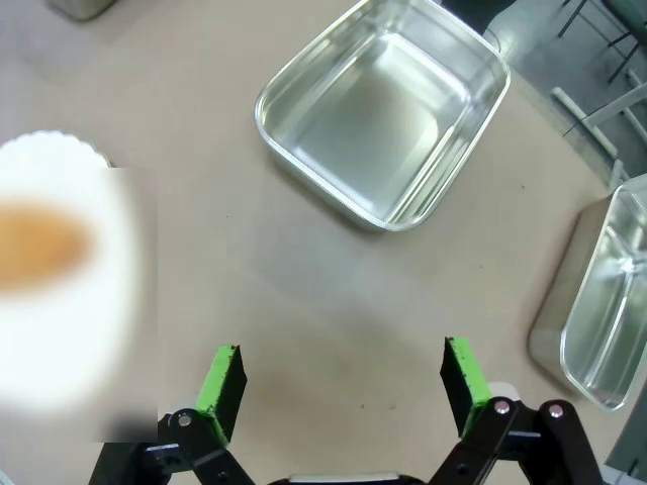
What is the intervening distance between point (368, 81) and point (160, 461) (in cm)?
28.8

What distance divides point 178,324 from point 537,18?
2.205 metres

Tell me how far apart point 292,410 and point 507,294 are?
193 mm

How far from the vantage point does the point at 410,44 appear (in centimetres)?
27.9

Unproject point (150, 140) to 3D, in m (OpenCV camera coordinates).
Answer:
(-0.134, -0.084, 0.249)

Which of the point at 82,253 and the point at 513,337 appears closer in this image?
the point at 82,253

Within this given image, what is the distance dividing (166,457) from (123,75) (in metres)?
0.295

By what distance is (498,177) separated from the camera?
0.934 ft

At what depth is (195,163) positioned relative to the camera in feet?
0.827

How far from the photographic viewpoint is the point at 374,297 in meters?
0.258

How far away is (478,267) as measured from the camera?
27.2 cm

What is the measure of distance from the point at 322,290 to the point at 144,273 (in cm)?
12.8

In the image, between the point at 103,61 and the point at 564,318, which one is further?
the point at 103,61

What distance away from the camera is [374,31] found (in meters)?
0.272

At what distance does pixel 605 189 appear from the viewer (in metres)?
0.304

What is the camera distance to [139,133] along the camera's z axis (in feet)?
0.815

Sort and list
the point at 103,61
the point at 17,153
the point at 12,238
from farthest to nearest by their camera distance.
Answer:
1. the point at 103,61
2. the point at 17,153
3. the point at 12,238

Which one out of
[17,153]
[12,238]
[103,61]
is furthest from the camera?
[103,61]

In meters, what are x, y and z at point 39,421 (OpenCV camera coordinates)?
(-0.236, 0.143, 0.210)

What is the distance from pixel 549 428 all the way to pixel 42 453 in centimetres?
35.0

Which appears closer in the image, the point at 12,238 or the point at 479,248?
the point at 12,238

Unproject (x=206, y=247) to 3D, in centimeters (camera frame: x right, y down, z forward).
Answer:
(-8.2, -0.2, 24.7)

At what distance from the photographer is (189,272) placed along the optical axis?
0.243 metres
